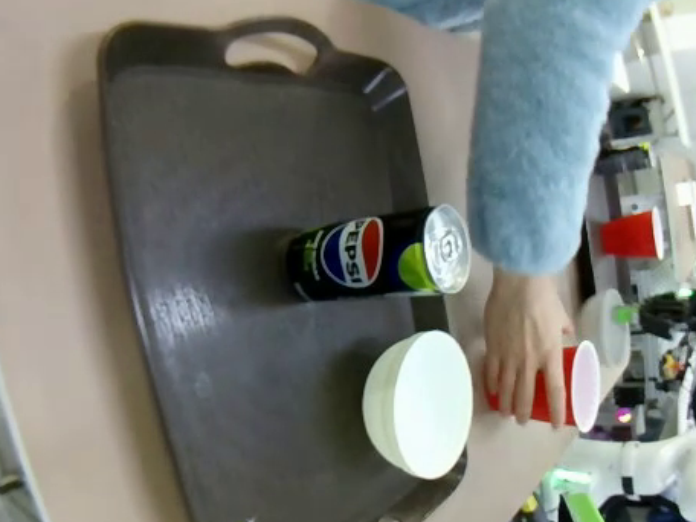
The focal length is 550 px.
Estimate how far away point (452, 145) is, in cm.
57.7
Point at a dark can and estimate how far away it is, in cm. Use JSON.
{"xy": [373, 251], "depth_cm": 31.4}
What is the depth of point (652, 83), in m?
4.120
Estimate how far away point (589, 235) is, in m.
0.921
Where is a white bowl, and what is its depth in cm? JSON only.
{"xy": [420, 403], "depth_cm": 39.8}
